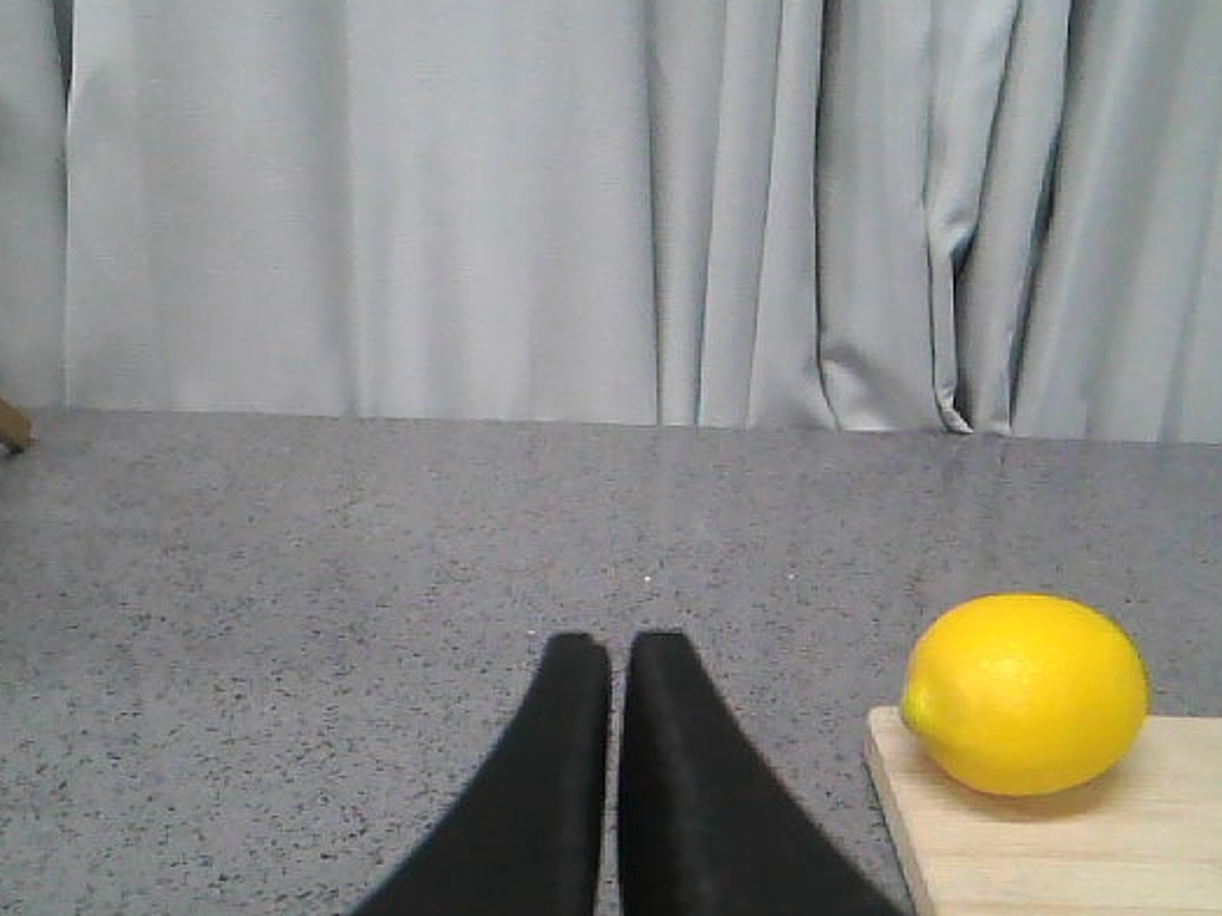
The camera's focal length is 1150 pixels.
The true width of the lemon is 8.2 centimetres.
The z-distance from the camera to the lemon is 37.2 centimetres.
